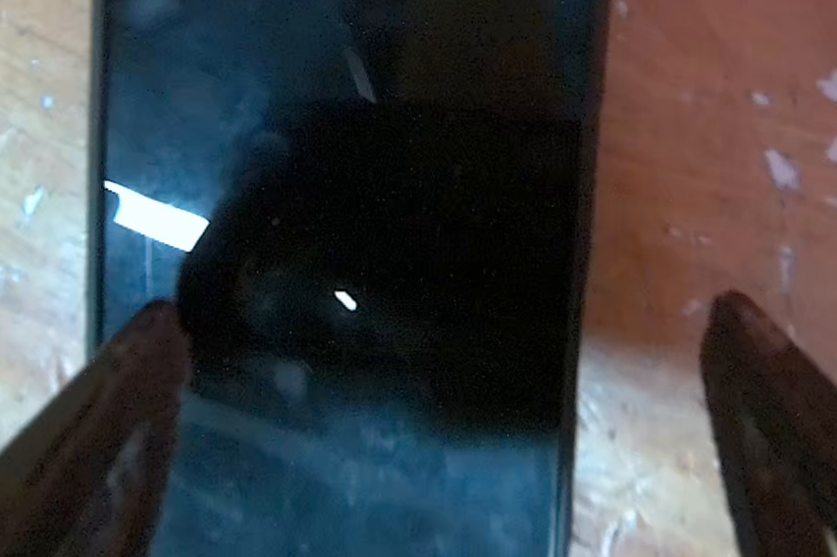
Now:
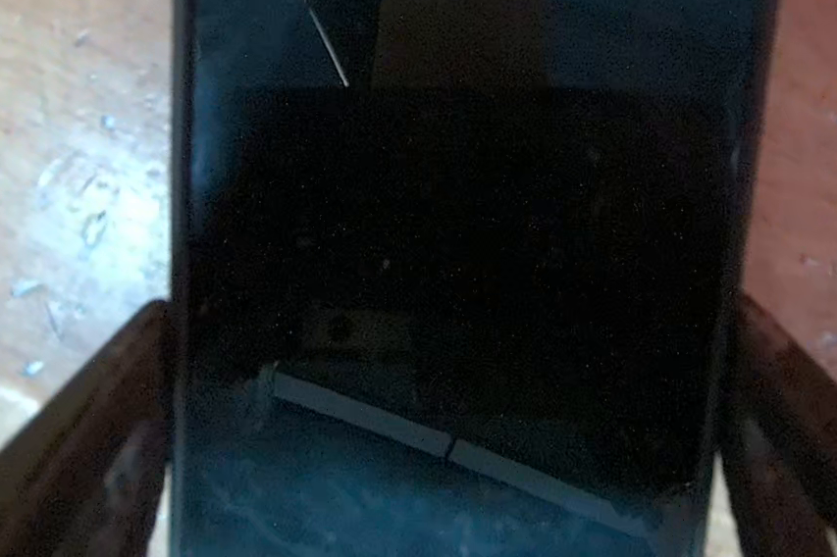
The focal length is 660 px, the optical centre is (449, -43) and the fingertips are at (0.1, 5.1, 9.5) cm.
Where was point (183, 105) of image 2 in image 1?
[106, 82]
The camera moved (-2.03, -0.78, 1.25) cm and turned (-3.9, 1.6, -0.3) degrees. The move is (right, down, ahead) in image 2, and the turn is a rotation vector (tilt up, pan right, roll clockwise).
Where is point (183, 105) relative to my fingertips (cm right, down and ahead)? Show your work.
In image 1: (106, 82)
Lens distortion: small
With the camera's turn undone = (106, 82) rotated by (3.9, -1.6, 0.3) degrees = (85, 36)
Shift in x = 85 − 183 = -98 px
Pixels from centre = 85 − 449 = -364 px
Depth = (focal length × move right − pixels from centre × move ahead) / shift = (660 × (-2.03) − (-364) × 1.25) / (-98) = (-1339.8 − (-455)) / (-98) = -884.8 / (-98) = 9.0 cm
Right of the camera = (x − centre x) × depth / focal length = (183 − 449) × 9.0 / 660 = -3.6 cm
Down from the camera = (y − centre y) × depth / focal length = (105 − (-43)) × 9.0 / 660 = 2.0 cm
From the fingertips = (right, down, depth) − fingertips = (-3.6, 2.0, 9.0) − (0.1, 5.1, 9.5) = (-3.7, -3.1, -0.5) cm
Between the fingers? no
